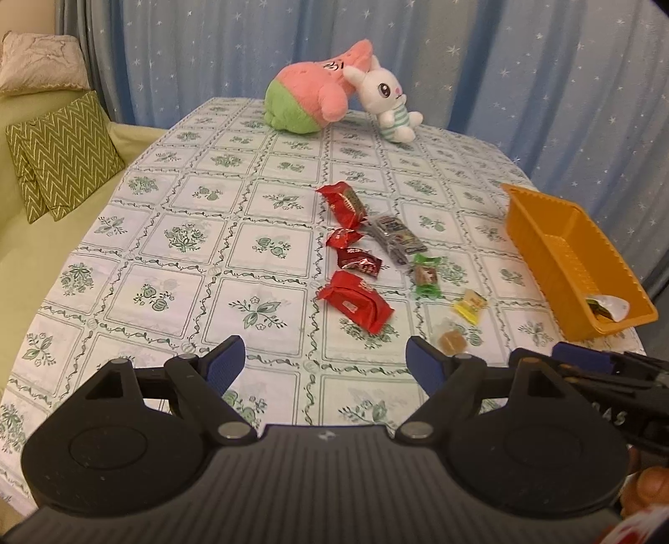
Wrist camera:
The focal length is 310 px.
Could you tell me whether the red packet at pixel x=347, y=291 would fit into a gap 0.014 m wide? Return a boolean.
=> False
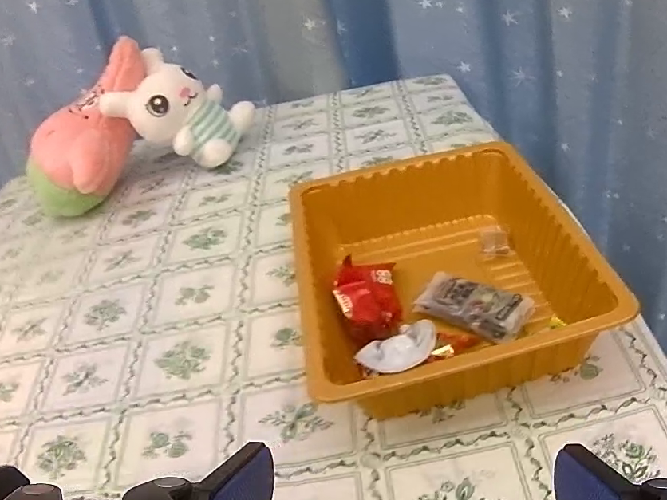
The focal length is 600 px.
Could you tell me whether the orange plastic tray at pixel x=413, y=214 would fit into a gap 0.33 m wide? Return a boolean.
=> True
